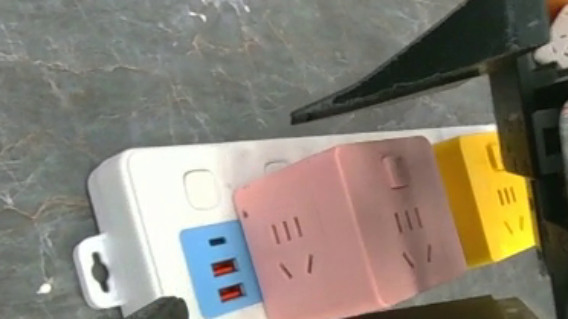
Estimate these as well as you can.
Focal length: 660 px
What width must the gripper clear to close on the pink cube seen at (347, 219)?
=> Probably around 80 mm.
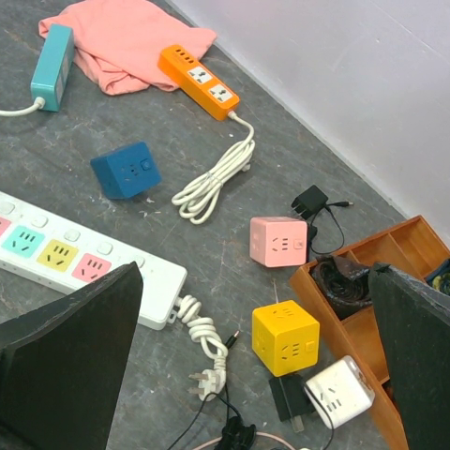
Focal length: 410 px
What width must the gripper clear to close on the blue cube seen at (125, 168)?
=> Probably around 75 mm.
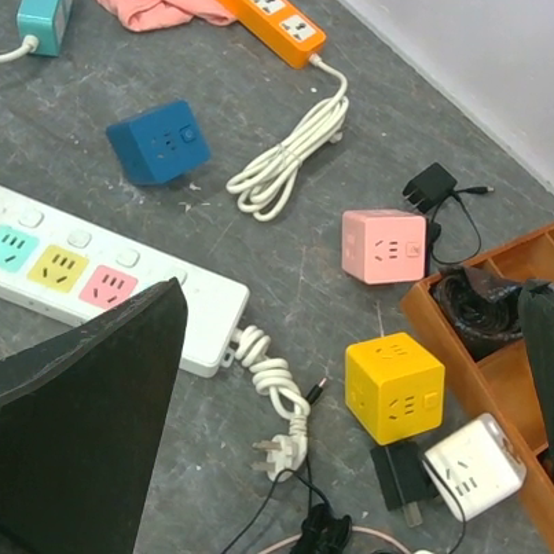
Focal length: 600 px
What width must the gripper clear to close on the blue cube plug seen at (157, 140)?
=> Probably around 80 mm.
